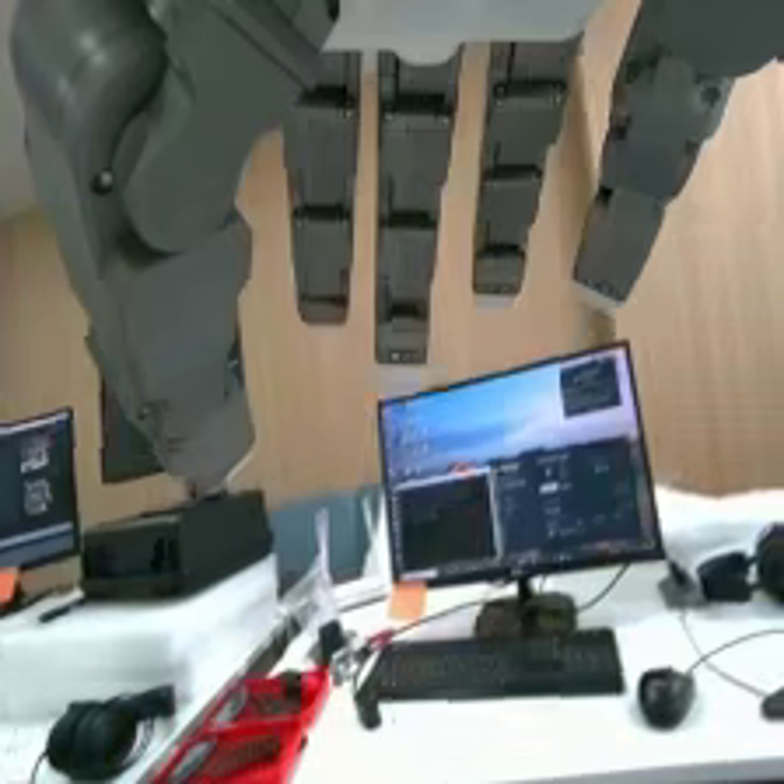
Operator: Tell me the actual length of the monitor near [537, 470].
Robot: Looks like 52.8 cm.
